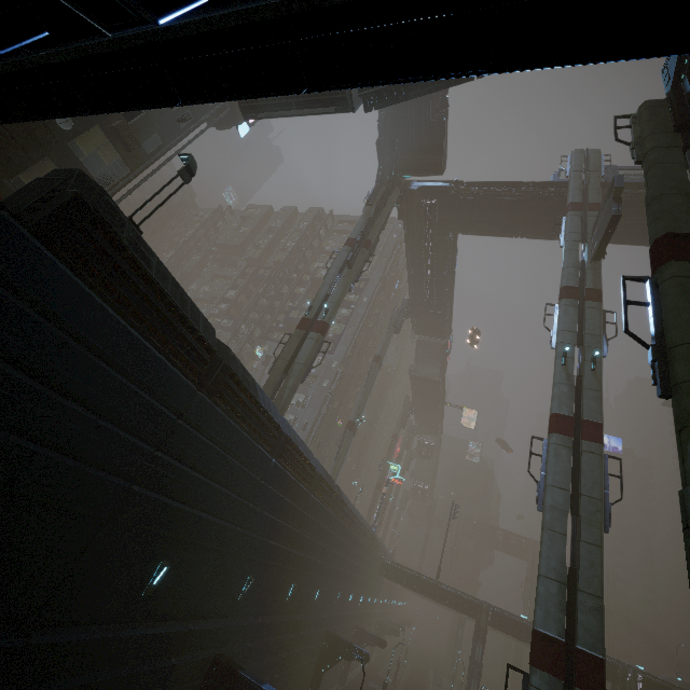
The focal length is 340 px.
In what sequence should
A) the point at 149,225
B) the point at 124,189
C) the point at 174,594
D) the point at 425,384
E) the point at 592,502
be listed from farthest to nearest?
the point at 149,225, the point at 124,189, the point at 425,384, the point at 592,502, the point at 174,594

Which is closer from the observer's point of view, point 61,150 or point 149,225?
point 61,150

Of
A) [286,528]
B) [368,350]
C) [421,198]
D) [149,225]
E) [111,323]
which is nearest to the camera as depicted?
[111,323]

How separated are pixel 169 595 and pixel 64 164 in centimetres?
1807

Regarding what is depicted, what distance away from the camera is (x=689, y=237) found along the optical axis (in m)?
8.61

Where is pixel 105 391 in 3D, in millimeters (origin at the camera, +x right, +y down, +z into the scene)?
(-5215, 1020, 7500)

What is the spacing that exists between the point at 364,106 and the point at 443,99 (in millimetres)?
16304

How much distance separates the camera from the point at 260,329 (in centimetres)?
5072

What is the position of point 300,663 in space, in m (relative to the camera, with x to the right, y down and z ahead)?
(-2.96, 21.07, 22.81)

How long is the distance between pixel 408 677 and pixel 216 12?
70.9 m

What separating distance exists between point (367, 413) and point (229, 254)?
133 feet

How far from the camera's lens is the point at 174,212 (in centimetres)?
7300

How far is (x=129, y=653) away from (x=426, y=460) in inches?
2999

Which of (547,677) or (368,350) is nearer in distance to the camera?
(547,677)

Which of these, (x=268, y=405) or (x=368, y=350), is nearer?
(x=268, y=405)

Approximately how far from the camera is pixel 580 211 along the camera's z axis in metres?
25.2

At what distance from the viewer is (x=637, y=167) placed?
2930 centimetres

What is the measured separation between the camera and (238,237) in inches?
2613

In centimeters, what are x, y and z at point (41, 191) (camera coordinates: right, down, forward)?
(-620, -314, 705)

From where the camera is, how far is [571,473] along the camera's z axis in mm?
15477

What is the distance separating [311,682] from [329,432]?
24.8 meters

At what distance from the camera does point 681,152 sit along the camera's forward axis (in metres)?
10.7

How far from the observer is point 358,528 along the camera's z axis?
1270 inches
